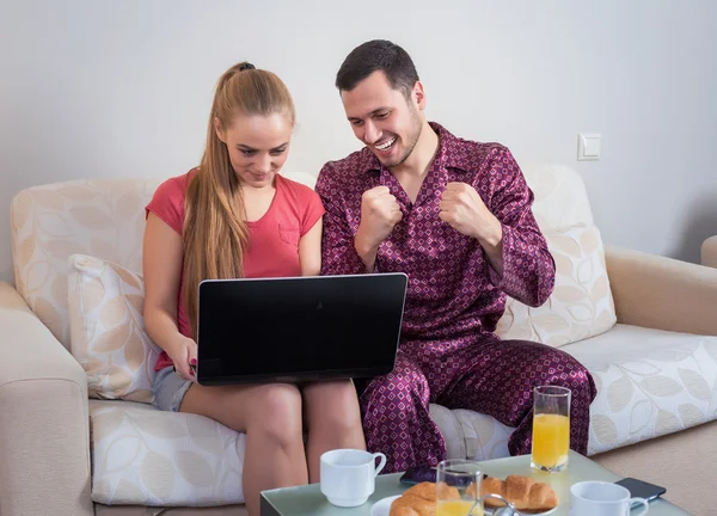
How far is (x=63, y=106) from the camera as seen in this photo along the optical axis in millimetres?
2320

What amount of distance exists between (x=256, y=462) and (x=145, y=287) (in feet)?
1.57

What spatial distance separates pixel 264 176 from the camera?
1916mm

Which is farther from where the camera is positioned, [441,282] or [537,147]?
[537,147]

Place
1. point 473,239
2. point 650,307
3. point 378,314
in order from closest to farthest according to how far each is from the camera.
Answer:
point 378,314 < point 473,239 < point 650,307

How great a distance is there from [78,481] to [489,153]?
3.55ft

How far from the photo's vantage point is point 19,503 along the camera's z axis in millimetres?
1598

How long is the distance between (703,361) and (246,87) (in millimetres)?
1201

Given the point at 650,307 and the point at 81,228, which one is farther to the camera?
the point at 650,307

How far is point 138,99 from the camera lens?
2389 mm

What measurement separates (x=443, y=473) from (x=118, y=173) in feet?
4.85

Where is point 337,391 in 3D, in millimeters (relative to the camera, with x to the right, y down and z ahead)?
(-38, 244, 1749)

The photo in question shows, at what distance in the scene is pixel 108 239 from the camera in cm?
215

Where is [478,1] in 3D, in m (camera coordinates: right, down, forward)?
(0.35, -0.75, 2.78)

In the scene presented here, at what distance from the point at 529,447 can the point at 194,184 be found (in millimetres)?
851

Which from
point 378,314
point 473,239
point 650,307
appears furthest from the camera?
point 650,307

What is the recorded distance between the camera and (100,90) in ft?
7.70

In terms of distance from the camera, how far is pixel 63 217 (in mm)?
2133

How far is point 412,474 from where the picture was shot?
1.43 metres

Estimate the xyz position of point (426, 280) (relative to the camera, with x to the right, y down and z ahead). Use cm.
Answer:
(14, 5, 204)

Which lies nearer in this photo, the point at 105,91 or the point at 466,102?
the point at 105,91

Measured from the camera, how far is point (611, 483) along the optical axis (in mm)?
1341

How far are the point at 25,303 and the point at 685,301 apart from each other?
5.28 feet
